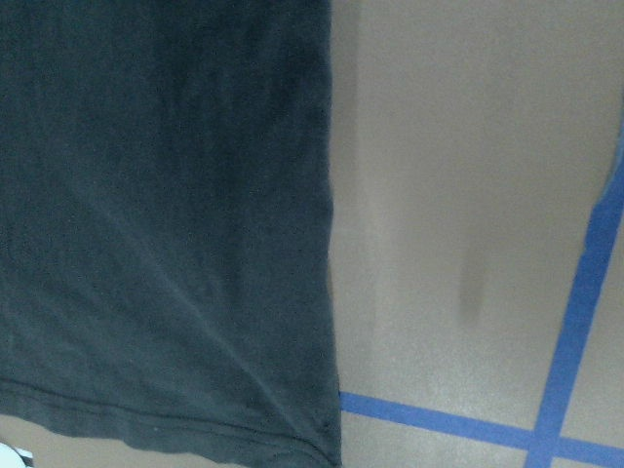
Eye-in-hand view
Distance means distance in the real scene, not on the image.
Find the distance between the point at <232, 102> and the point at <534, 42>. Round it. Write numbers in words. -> Four inches
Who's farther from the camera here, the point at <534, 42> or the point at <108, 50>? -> The point at <108, 50>
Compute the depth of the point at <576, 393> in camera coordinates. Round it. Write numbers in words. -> Seven inches
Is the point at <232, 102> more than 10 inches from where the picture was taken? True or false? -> False
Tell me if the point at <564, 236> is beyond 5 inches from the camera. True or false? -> True
